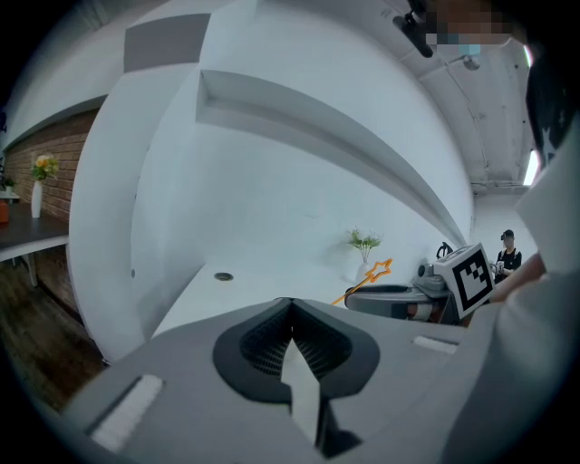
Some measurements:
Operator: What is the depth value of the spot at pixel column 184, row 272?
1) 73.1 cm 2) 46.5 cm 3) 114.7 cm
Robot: 2
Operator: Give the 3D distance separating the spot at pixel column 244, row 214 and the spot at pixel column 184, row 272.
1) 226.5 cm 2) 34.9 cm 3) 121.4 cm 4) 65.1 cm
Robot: 2
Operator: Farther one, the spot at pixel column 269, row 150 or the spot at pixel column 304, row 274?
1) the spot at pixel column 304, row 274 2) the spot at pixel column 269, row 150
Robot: 1
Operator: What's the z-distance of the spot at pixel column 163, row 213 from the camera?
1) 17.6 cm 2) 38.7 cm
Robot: 2
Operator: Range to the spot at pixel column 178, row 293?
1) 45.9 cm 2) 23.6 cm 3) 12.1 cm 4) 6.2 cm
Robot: 1
